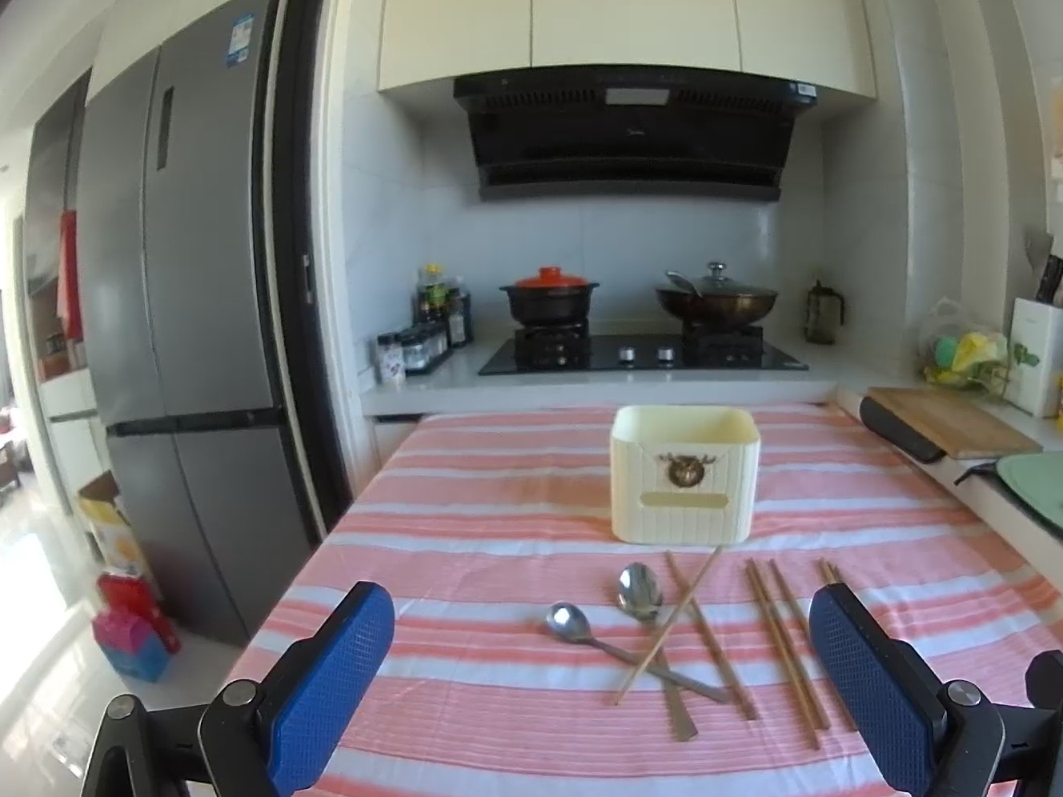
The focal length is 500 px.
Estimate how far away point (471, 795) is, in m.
0.26
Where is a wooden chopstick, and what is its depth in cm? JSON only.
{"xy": [713, 557], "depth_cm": 50.7}
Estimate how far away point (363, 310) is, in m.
0.98
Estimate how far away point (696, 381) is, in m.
0.99
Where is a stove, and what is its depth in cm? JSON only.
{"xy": [562, 347], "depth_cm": 119.7}
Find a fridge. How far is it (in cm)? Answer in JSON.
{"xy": [202, 242], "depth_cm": 76.4}
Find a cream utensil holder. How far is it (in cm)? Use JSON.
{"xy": [682, 466], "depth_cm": 51.0}
